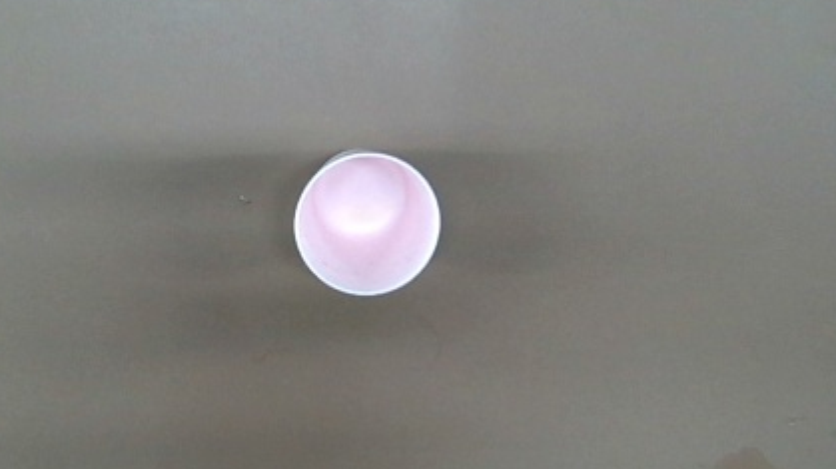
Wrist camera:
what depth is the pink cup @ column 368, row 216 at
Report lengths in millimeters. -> 480 mm.
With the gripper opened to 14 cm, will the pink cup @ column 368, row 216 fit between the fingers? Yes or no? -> Yes.
